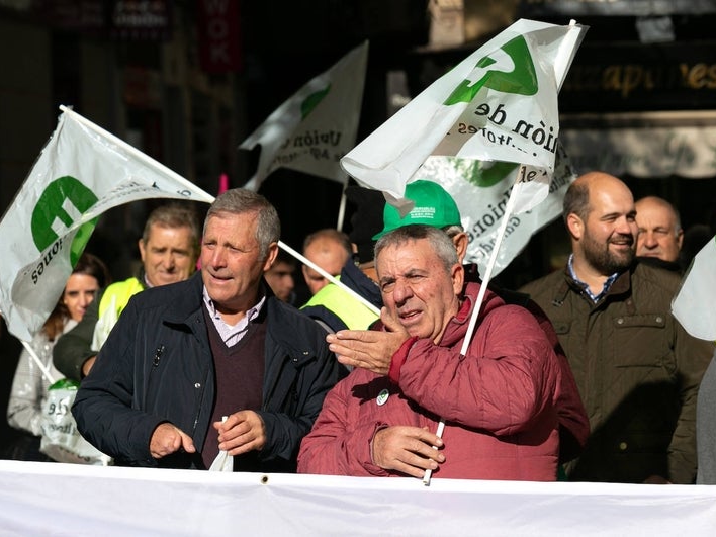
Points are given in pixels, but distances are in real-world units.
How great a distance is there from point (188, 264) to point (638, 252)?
3.60m

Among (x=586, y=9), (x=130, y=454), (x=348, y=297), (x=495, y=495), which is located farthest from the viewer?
(x=586, y=9)

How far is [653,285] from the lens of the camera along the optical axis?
11.5 meters

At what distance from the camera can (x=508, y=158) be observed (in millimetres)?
8338

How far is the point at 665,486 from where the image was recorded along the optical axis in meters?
7.31

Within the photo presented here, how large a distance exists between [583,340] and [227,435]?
10.1 feet

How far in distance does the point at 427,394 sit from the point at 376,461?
0.41 m

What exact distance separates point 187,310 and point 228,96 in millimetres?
45323

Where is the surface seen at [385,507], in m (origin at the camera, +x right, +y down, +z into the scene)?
(0.08, 0.67, 7.61)

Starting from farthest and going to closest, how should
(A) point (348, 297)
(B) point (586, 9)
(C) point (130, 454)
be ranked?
(B) point (586, 9) → (A) point (348, 297) → (C) point (130, 454)

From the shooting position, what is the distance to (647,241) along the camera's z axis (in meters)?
15.0

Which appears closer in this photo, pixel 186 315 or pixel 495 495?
pixel 495 495

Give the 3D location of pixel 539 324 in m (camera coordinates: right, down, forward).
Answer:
(0.59, 0.18, 8.88)

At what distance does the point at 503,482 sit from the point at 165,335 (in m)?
2.20

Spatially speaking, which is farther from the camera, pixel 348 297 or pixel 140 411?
pixel 348 297

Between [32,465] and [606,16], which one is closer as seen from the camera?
[32,465]

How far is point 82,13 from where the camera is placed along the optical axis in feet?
110

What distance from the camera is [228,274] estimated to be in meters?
9.40

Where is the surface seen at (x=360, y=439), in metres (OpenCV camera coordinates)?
(0.01, 0.51, 8.05)

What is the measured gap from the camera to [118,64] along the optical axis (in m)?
39.7

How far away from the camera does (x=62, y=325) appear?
13870 mm

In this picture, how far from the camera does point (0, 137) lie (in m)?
32.0

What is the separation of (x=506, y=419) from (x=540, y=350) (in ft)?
1.31
